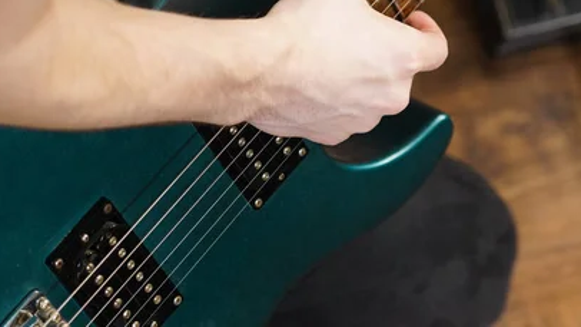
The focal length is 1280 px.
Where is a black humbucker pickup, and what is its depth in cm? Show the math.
Pixel: (254, 158)
Edges: (196, 126), (289, 174)
Apparent span = √((289 − 196)² + (174 − 126)²) = 105 px
Actual span ≈ 5.3 cm
Depth = focal length × actual span ÷ apparent span = 1280 × 5.3 ÷ 105 = 64.6 cm
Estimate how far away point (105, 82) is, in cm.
53.6
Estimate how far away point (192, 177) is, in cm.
63.0
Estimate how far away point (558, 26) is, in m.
0.848
